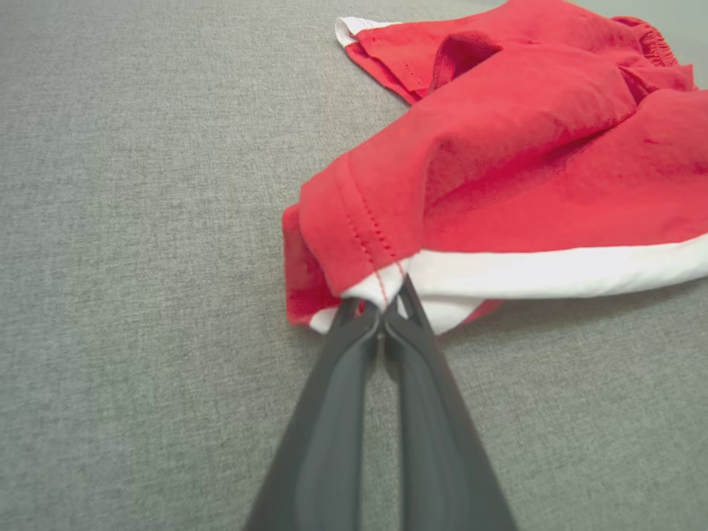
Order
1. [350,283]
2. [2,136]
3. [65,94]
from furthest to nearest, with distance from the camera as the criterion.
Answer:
[65,94] > [2,136] > [350,283]

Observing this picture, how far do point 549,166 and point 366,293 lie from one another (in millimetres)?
121

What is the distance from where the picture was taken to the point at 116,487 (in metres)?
0.106

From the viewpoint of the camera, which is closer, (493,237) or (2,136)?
(493,237)

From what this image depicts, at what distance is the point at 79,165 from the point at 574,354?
0.229 meters

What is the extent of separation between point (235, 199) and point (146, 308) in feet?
0.188

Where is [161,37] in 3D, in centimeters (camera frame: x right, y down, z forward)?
(-12.2, -14.5, 22.5)

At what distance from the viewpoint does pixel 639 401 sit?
14.4cm

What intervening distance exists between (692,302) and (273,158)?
0.722 ft

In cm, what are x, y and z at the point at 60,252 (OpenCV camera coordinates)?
(-11.1, -0.5, 13.7)

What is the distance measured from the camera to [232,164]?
169 millimetres

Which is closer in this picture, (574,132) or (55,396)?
(55,396)

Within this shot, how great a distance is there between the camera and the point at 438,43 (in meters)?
0.239

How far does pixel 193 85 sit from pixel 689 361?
28.6cm

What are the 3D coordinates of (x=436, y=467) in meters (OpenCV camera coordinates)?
(0.013, 0.032, 0.058)

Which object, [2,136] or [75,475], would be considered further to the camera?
[2,136]

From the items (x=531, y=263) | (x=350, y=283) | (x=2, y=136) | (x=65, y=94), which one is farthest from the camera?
(x=65, y=94)

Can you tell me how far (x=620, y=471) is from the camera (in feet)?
0.436

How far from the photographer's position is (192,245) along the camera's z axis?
0.477 feet

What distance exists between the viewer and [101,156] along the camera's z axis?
0.534ft

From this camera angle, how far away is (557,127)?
0.467 feet

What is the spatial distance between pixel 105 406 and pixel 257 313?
5.4 cm

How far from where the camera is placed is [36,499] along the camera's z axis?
0.102 m
